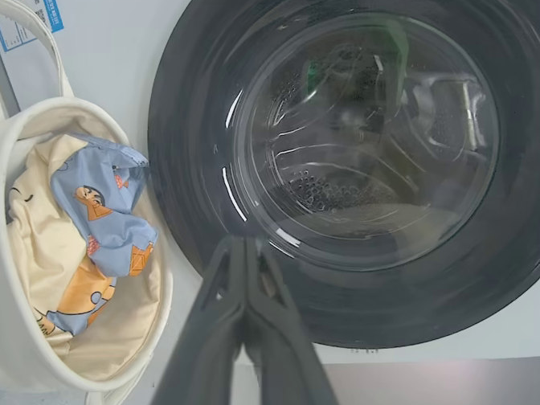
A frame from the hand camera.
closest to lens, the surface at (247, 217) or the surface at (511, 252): surface at (511, 252)
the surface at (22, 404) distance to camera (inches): 20.8
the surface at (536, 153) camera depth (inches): 16.4
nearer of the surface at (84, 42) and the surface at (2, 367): surface at (2, 367)
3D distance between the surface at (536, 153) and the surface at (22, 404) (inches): 27.9
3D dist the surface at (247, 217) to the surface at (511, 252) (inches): 12.3
